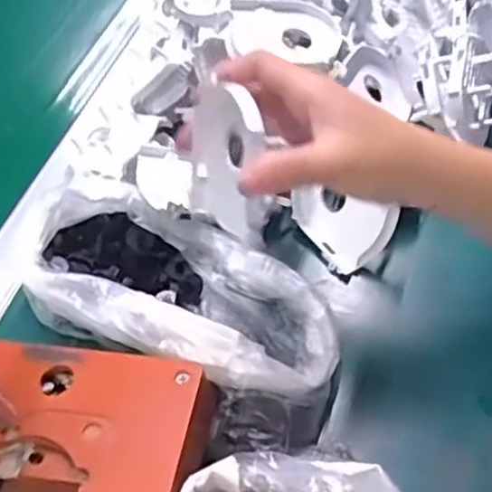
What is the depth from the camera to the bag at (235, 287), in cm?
46.3
